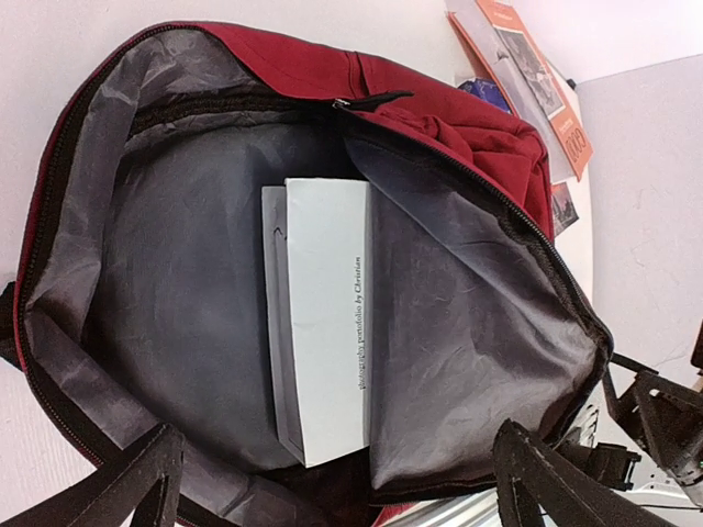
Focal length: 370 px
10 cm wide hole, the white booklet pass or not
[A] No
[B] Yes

B

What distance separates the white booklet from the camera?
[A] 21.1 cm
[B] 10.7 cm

A

